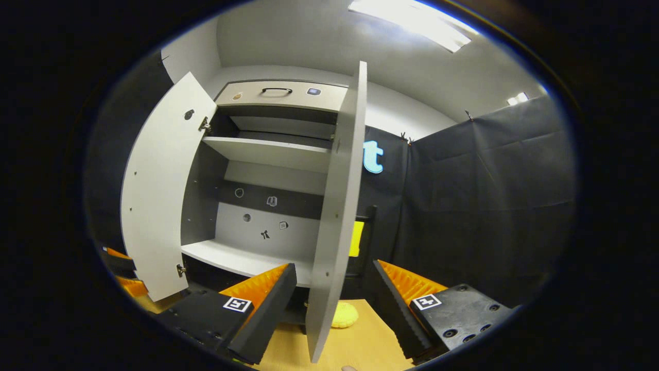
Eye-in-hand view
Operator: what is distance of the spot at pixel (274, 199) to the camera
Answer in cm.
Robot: about 67.5 centimetres
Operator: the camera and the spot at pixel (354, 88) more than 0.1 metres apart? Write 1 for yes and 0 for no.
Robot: 1
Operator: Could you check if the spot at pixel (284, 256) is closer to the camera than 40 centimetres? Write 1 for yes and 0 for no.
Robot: 0
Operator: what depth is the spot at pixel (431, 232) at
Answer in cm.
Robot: about 86.9 centimetres
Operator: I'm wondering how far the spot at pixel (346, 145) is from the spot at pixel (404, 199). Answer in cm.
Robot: about 103.5 centimetres
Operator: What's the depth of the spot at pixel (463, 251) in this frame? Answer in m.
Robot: about 0.620 metres
